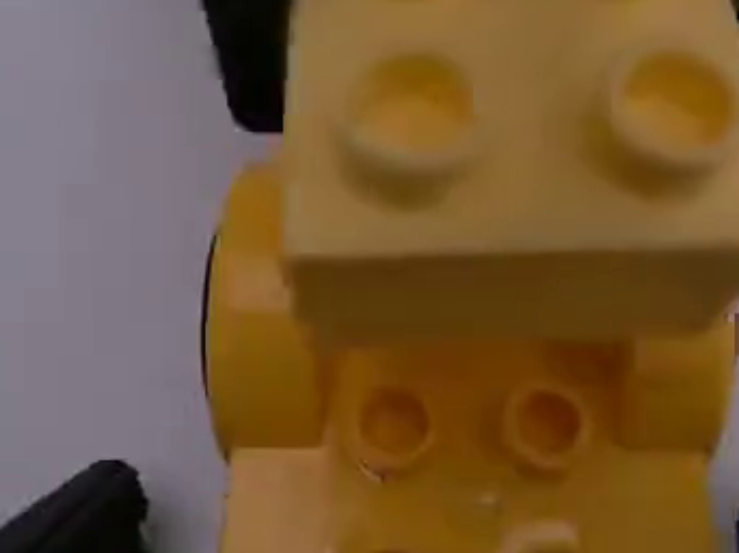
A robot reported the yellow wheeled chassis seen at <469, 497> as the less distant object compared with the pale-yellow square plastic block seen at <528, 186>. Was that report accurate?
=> no
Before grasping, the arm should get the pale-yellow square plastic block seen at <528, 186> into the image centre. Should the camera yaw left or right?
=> right
